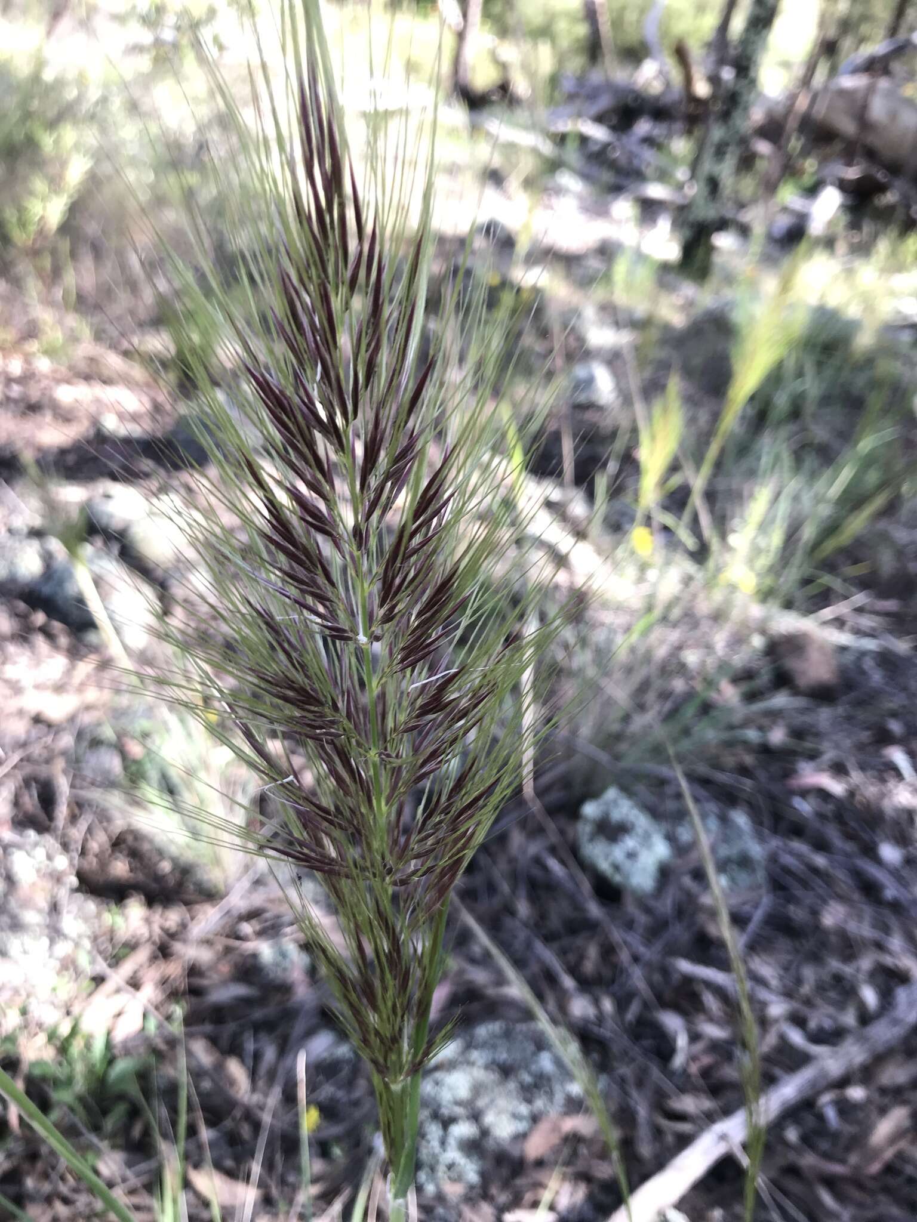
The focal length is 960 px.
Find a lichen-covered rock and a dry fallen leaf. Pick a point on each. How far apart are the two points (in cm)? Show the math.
Lichen-covered rock: pixel (487, 1102), depth ~ 84.9 cm
Dry fallen leaf: pixel (556, 1134), depth ~ 83.6 cm
Gap in the image plane ~ 6.4 cm
Depth gap = 84.9 - 83.6 = 1.3 cm
Straight-line distance = sqrt(gap in the image plane**2 + depth gap**2) = sqrt(6.4**2 + 1.3**2) = 6.5 cm
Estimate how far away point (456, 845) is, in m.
0.51
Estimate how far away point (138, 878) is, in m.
0.97
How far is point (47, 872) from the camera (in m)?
0.95
